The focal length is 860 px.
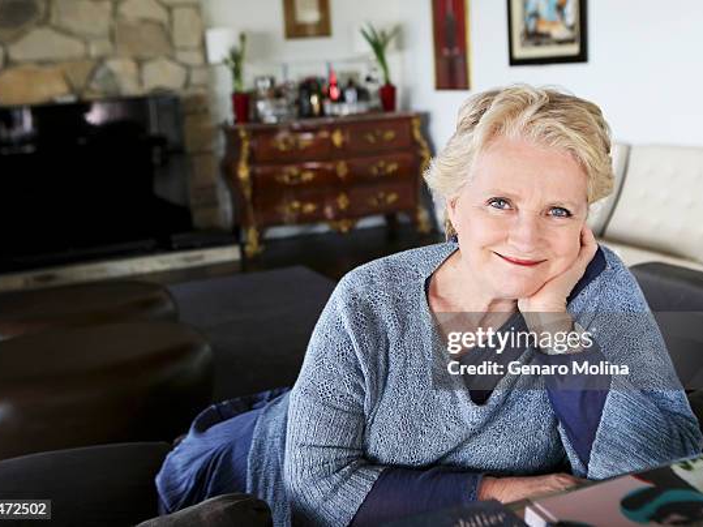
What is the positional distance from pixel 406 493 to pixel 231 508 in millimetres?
248

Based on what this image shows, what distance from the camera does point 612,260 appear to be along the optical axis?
4.38 ft

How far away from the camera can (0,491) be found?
1.52 m

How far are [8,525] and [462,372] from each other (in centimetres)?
79

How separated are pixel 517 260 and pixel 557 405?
0.70 ft

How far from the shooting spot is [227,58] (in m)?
5.64

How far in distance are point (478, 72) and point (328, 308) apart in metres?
4.40

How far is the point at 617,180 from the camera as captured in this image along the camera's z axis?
400 centimetres

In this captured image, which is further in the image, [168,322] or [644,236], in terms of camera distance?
[644,236]

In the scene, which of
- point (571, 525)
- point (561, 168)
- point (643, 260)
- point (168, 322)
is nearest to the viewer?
point (571, 525)

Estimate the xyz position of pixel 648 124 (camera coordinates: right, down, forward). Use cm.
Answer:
(142, -66, 408)

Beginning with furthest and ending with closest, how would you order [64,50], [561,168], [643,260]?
1. [64,50]
2. [643,260]
3. [561,168]

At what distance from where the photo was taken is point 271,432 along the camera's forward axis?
148 cm

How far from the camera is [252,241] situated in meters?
5.66

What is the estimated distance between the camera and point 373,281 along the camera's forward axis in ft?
4.31

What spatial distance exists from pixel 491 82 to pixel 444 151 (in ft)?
13.8

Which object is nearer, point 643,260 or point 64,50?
point 643,260

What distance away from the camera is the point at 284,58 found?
6044 mm

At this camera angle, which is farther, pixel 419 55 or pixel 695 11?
pixel 419 55

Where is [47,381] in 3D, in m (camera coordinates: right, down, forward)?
(-0.81, 0.31, 2.30)

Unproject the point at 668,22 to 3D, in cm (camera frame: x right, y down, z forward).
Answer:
(143, -109, 385)

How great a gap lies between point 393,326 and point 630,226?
2756 millimetres

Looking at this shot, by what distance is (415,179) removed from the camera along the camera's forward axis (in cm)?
584
